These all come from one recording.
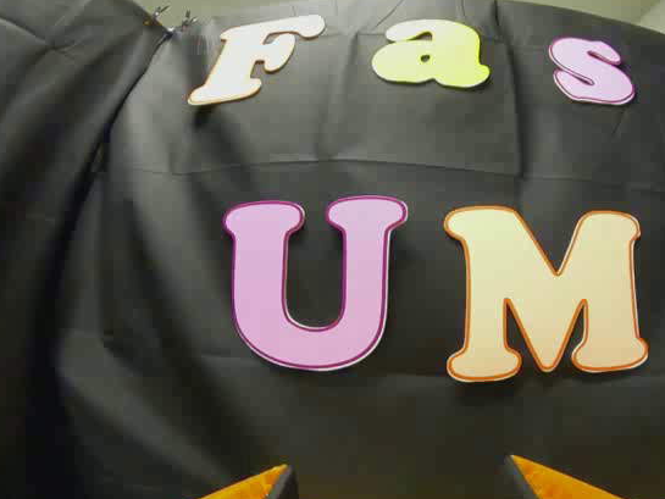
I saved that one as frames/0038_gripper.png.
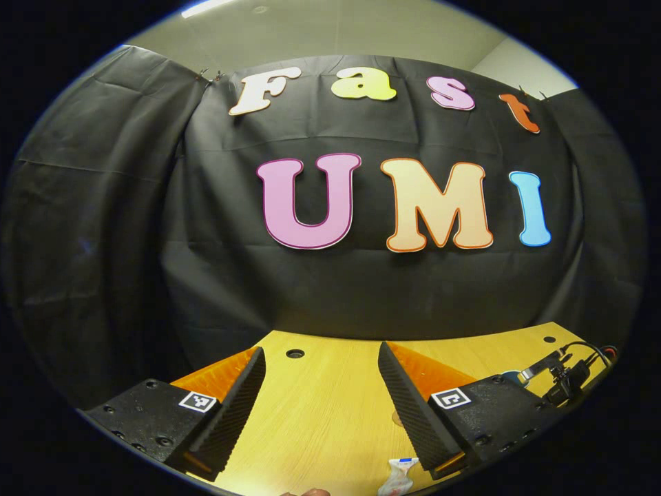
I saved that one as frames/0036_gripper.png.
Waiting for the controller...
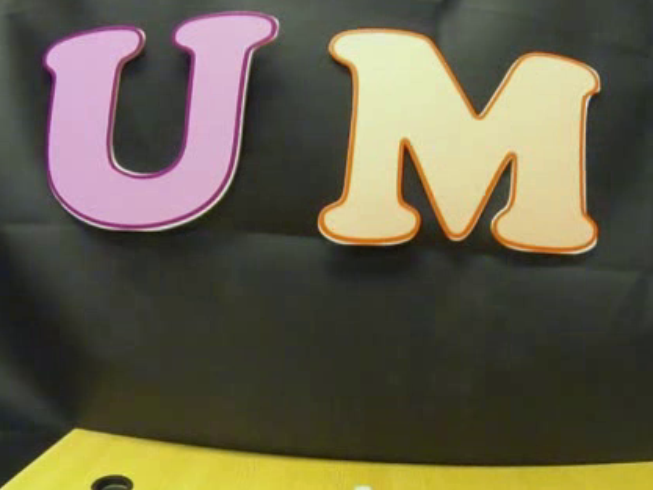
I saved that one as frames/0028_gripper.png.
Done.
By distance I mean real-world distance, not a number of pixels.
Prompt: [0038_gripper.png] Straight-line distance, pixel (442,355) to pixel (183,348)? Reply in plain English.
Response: Going straight from pixel (442,355) to pixel (183,348) covers 437mm.

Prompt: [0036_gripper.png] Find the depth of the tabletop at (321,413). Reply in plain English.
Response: Relative to the camera, the tabletop at (321,413) sits at a depth of 296mm.

